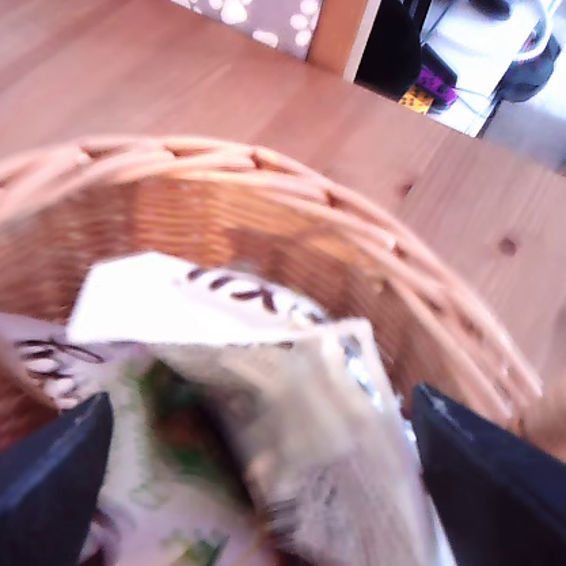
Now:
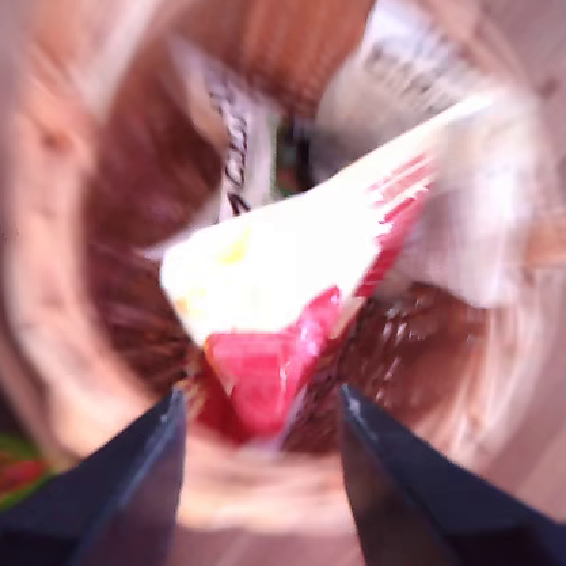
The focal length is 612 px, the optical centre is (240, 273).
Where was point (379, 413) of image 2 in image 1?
on the gripper
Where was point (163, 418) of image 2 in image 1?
on the gripper
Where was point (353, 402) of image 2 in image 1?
on the gripper
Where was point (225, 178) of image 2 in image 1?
hidden
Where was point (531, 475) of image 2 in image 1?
out of view
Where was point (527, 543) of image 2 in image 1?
on the gripper
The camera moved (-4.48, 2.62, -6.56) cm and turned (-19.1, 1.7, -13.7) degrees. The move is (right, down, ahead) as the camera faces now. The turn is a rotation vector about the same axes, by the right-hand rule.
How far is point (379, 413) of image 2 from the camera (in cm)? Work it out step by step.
Same point in image 1: it moves with the camera, so can't triangulate
Estimated depth ≈ 11.6 cm
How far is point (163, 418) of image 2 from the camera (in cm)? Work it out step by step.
Same point in image 1: it moves with the camera, so can't triangulate
Estimated depth ≈ 11.5 cm
